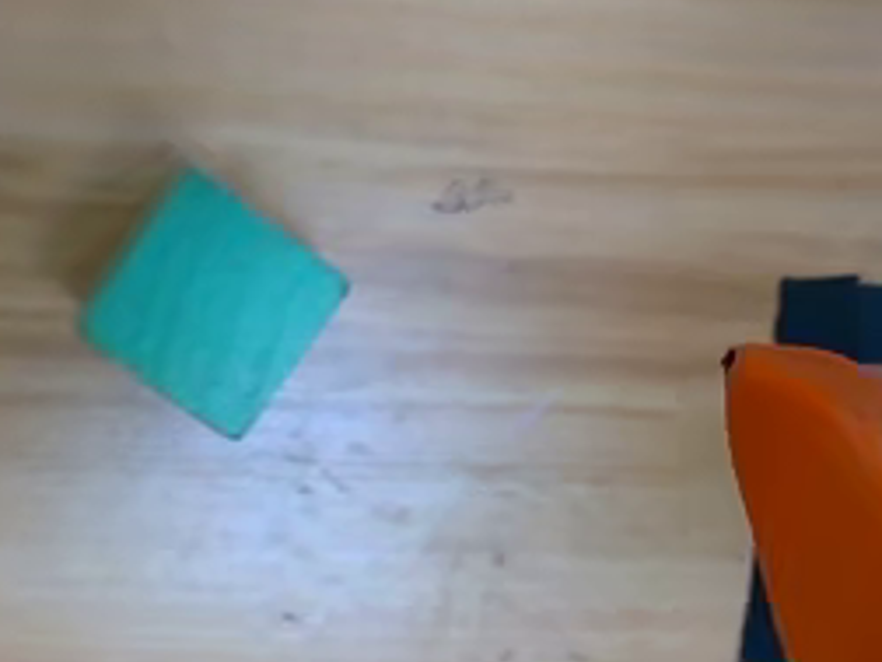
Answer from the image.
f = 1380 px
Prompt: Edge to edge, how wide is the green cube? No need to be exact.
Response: Close to 0.04m.

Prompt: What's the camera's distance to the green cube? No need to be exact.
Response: I'd estimate 0.27m.

